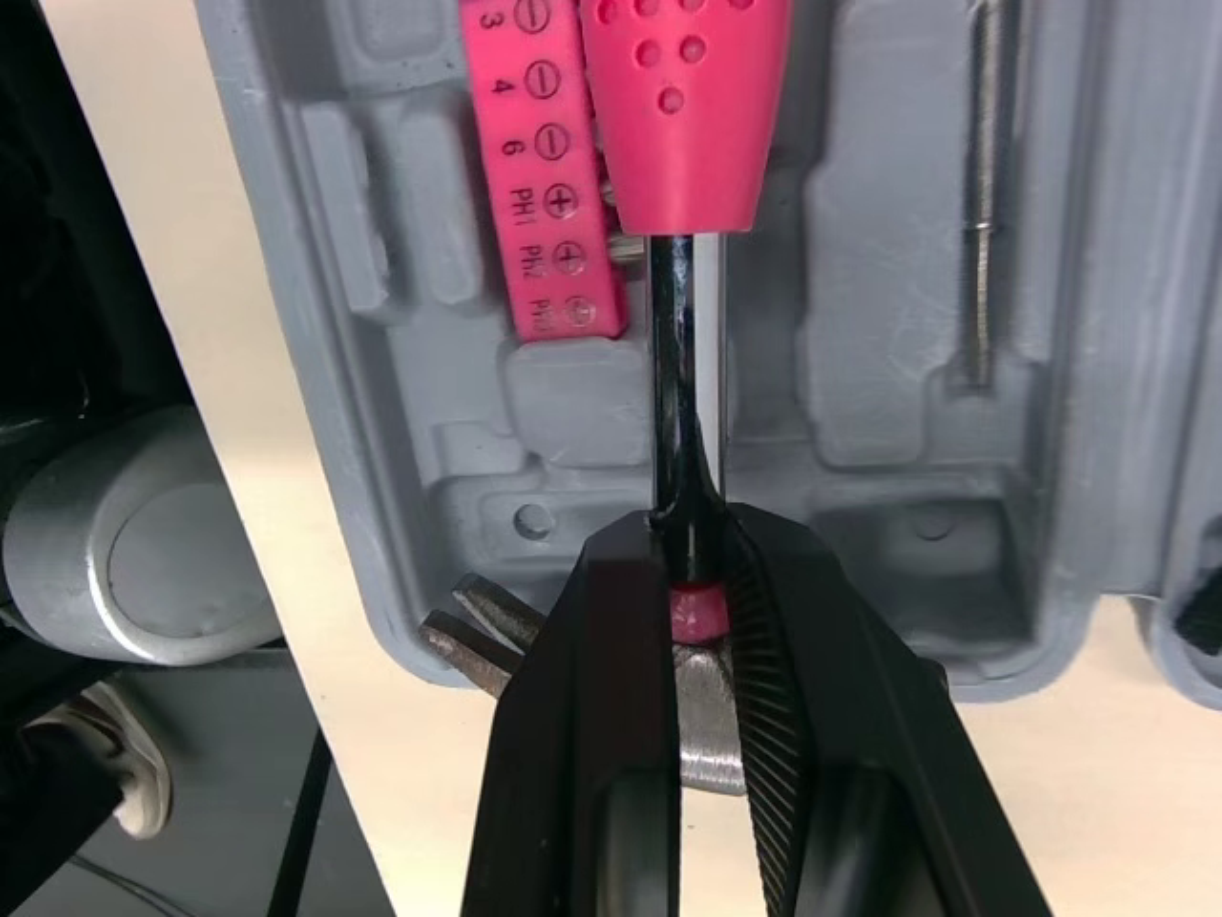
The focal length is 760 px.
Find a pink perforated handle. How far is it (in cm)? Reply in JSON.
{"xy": [684, 71], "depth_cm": 7.8}
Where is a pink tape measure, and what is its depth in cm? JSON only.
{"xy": [524, 42], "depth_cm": 10.0}
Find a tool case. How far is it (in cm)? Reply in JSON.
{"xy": [982, 511], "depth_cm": 12.1}
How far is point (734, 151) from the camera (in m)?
0.083
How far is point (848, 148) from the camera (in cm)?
10.2
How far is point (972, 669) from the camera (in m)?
0.124
